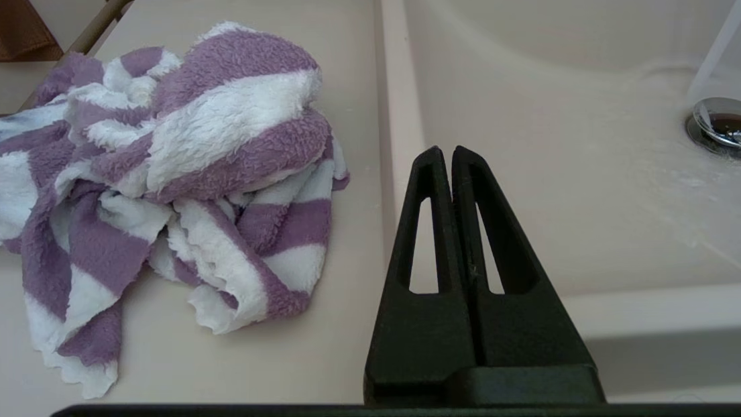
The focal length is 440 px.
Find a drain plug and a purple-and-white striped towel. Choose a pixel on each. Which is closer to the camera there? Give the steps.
Drain plug: at (731, 127), depth: about 38.4 cm
Purple-and-white striped towel: at (168, 166), depth: about 17.6 cm
Comparison: 17.6 < 38.4
Answer: purple-and-white striped towel
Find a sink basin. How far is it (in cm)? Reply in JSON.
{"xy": [546, 30], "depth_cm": 41.9}
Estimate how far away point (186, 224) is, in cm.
19.5
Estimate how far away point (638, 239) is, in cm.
31.1
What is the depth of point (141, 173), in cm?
18.1
